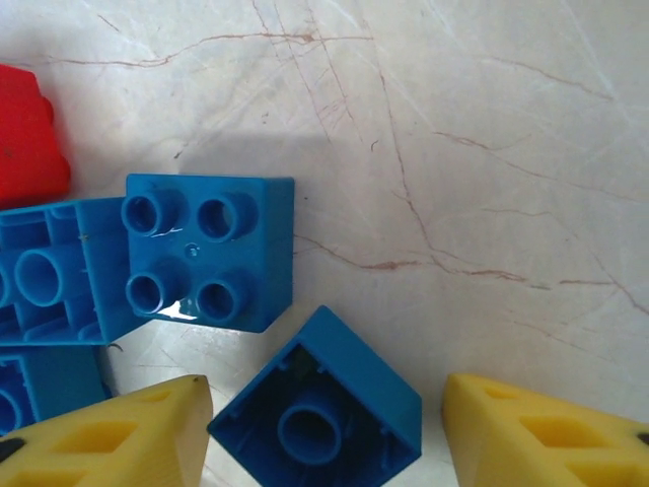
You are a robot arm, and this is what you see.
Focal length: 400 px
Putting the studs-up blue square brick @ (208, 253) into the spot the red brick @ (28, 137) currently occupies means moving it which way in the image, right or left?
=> Left
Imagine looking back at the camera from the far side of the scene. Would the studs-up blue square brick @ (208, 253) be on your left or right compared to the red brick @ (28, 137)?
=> Left
